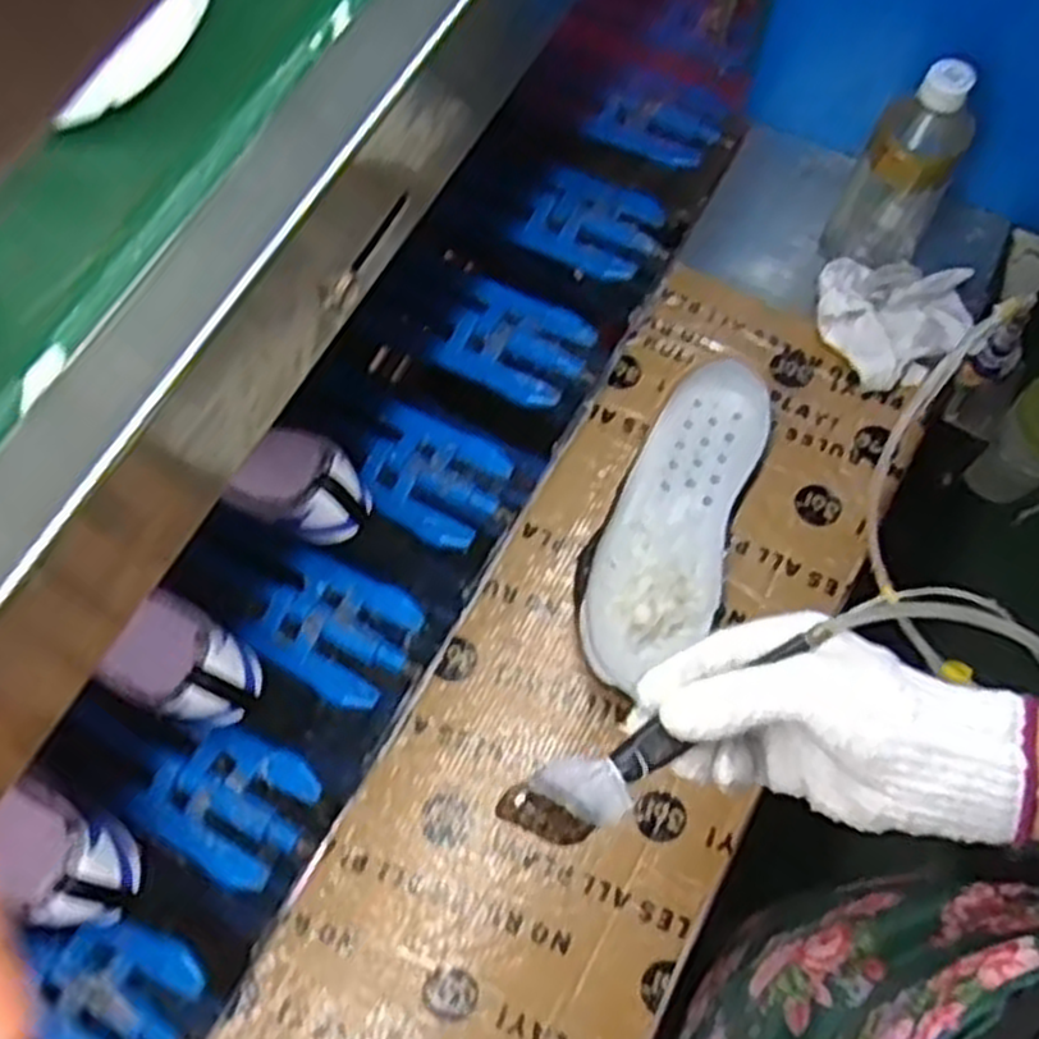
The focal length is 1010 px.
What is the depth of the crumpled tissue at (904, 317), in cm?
77.5
